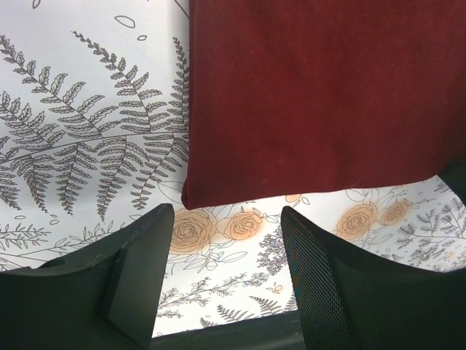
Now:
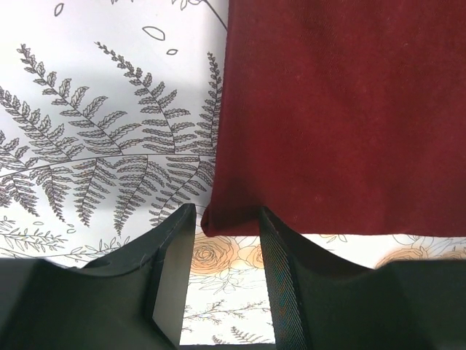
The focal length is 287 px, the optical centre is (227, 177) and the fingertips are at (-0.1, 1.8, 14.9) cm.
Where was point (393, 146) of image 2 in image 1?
[334, 109]
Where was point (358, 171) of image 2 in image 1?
[310, 132]
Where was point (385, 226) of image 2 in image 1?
[338, 181]
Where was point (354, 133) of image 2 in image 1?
[301, 100]
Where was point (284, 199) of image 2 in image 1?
[251, 165]
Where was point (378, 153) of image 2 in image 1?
[323, 116]
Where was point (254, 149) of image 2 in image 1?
[221, 120]
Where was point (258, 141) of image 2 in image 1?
[224, 113]
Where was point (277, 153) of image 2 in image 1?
[241, 122]
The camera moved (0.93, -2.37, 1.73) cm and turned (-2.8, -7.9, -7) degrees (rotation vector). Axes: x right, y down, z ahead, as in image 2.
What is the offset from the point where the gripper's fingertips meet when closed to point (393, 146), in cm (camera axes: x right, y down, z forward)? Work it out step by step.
In image 1: (334, 109)
Lens distortion: small
Without the rotation = (334, 109) rotated by (2.8, 7.9, 7) degrees = (393, 106)
Parallax in y = 106 - 146 = -40 px
Pixels from centre = 106 - 177 = -71 px
Depth = (focal length * move down - pixels from centre * move ahead) / parallax = (287 * (-2.37) - (-71) * 1.73) / (-40) = (-680.19 - (-122.83)) / (-40) = -557.36 / (-40) = 13.9 cm
Right of the camera ~ 8.2 cm
Down from the camera ~ -1.5 cm
From the fingertips = (right, down, depth) - fingertips = (8.2, -1.5, 13.9) - (-0.1, 1.8, 14.9) = (8.3, -3.3, -1.0) cm
Is that point where the fingertips would close? no
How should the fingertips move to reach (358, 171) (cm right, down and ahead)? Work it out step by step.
In image 1: (310, 132)
Lens distortion: small
Without the rotation = (310, 132) rotated by (2.8, 7.9, 7) degrees = (362, 128)
Parallax in y = 128 - 171 = -43 px
Pixels from centre = 128 - 177 = -49 px
Depth = (focal length * move down - pixels from centre * move ahead) / parallax = (287 * (-2.37) - (-49) * 1.73) / (-43) = (-680.19 - (-84.77)) / (-43) = -595.42 / (-43) = 13.8 cm
Right of the camera = (x - centre x) * depth / focal length = (358 - 227) * 13.8 / 287 = 6.3 cm
Down from the camera = (y - centre y) * depth / focal length = (171 - 177) * 13.8 / 287 = -0.3 cm
From the fingertips = (right, down, depth) - fingertips = (6.3, -0.3, 13.8) - (-0.1, 1.8, 14.9) = (6.4, -2.1, -1.1) cm
Is that point where the fingertips would close? no
